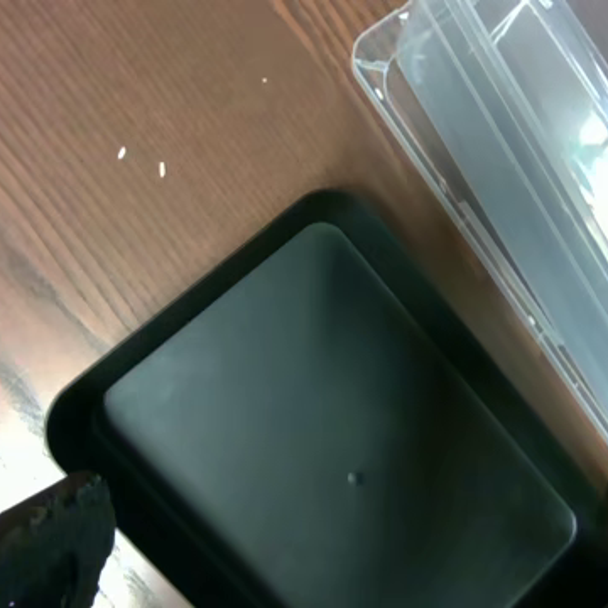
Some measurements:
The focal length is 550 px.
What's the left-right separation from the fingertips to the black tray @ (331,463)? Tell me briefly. Best guess: 0.5 in left.
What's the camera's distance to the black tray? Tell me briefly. Close to 11.9 in.
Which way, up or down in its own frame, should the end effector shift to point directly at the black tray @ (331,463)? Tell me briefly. The gripper should go down.
